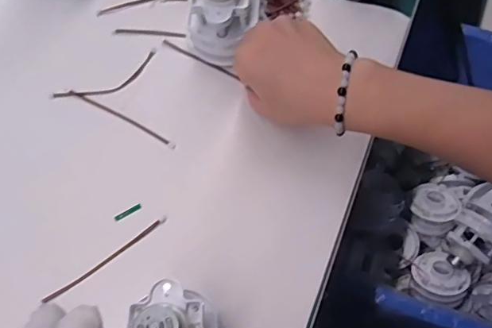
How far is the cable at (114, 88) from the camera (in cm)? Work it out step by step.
Edges: (53, 98), (156, 53)
Physical size ≈ 9.7 cm
Size in the image = √((156 - 53)² + (98 - 53)²) = 112 px
Focal length ≈ 480 px
Distance = focal length × physical size / size in the image = 480 × 9.7 / 112 = 41.6 cm
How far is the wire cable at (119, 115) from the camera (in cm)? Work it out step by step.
Edges: (68, 91), (171, 143)
Physical size ≈ 9.5 cm
Size in the image = √((171 - 68)² + (143 - 91)²) = 115 px
Distance = focal length × physical size / size in the image = 480 × 9.5 / 115 = 39.7 cm
